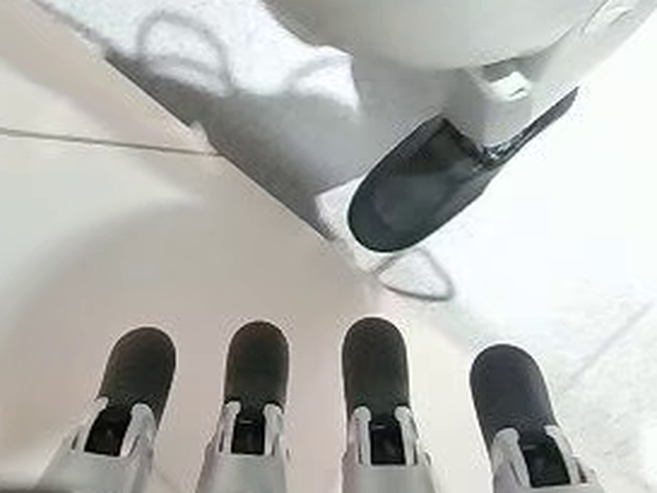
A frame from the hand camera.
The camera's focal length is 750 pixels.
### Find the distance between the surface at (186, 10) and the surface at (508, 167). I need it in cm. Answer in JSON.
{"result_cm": 25.5}

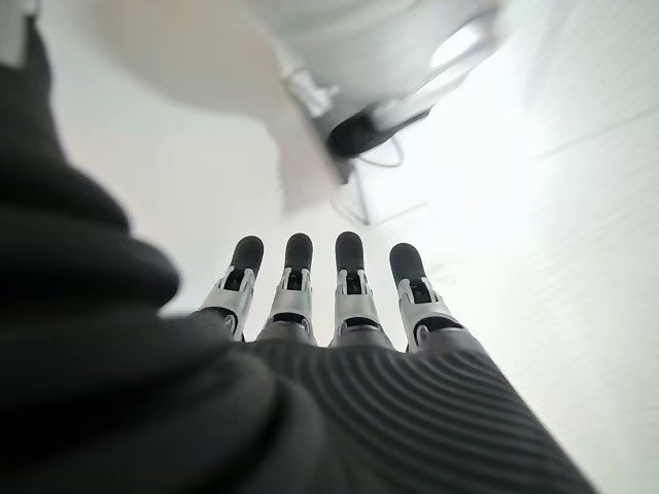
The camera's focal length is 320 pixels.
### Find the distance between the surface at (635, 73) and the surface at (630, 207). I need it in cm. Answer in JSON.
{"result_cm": 17.7}

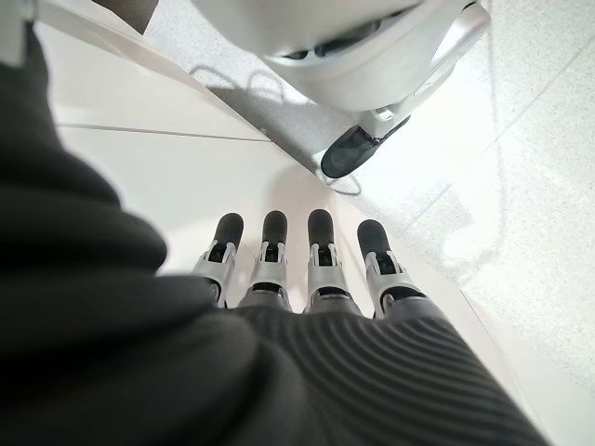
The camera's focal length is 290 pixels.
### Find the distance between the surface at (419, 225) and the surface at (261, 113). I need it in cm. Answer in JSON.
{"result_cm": 36.0}

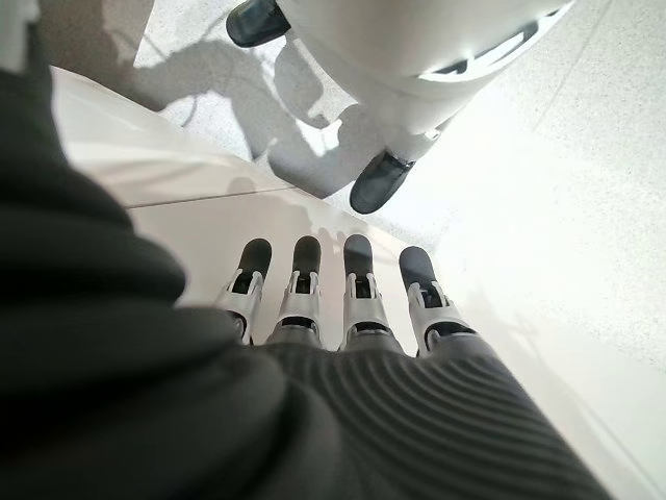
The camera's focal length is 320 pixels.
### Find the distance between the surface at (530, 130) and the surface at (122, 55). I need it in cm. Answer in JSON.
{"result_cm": 66.7}

